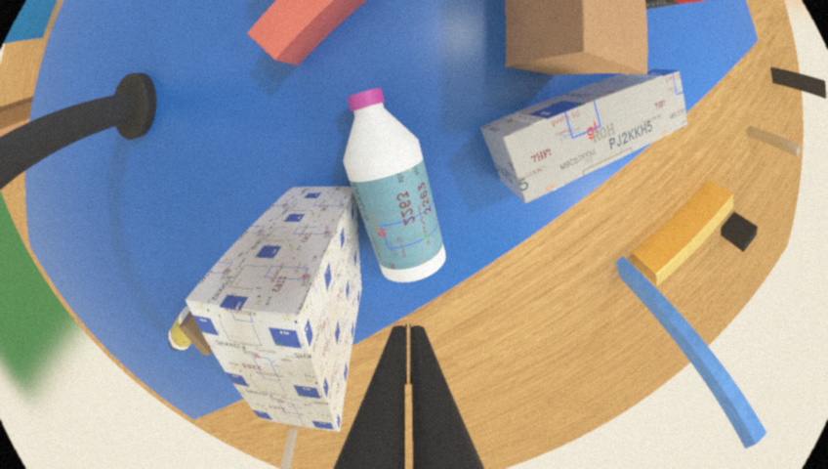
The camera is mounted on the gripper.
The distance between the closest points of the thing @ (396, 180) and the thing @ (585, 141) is 6.5 centimetres.
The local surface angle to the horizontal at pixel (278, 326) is 0°.
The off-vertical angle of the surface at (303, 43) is 0°.
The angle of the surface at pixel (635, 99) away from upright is 90°.
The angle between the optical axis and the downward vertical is 28°.
